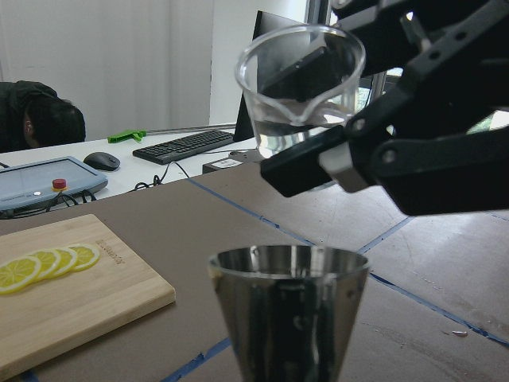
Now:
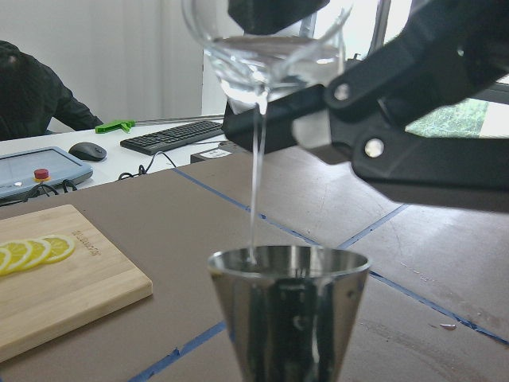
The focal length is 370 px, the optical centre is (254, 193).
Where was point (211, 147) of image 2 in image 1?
[222, 157]
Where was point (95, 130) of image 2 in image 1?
[108, 139]
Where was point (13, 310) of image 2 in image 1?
[47, 316]
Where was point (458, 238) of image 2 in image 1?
[467, 247]
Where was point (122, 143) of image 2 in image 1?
[134, 153]
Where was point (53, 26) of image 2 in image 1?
[65, 38]
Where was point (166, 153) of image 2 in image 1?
[179, 163]
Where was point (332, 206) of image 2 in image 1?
[343, 216]
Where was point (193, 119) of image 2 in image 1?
[202, 129]
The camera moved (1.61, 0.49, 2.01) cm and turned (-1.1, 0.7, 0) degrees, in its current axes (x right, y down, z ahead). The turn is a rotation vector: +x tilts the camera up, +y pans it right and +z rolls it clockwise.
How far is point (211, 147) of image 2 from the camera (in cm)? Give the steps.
Same point in image 1: (222, 157)
Lens distortion: small
Corrected for the turn = (222, 157) rotated by (1.1, -0.7, 0) degrees = (217, 150)
Parallax in x = 217 - 211 = 6 px, too small to triangulate
Estimated depth ≈ 124.7 cm
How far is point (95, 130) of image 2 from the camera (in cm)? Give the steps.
Same point in image 1: (108, 139)
Lens distortion: small
Corrected for the turn = (108, 139) rotated by (1.1, -0.7, 0) degrees = (102, 131)
Parallax in x = 102 - 95 = 7 px, too small to triangulate
Estimated depth ≈ 128.9 cm
